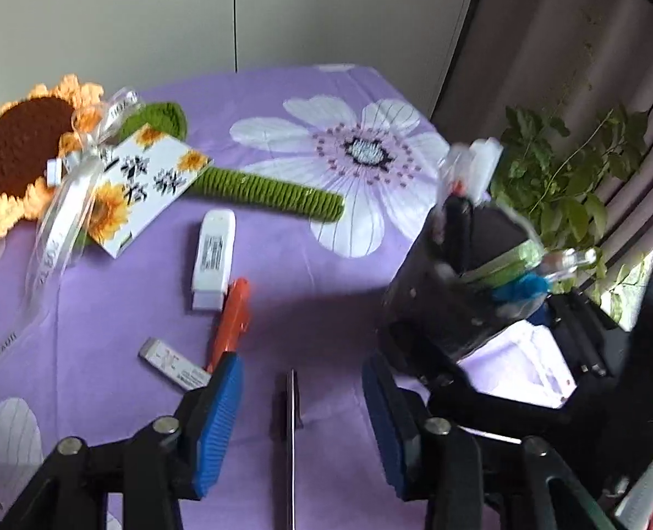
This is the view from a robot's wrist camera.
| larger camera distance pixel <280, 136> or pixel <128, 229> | pixel <280, 136> |
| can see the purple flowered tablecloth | yes |
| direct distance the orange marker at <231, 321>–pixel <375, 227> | 14 cm |
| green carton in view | no |
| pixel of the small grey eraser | <169, 364> |
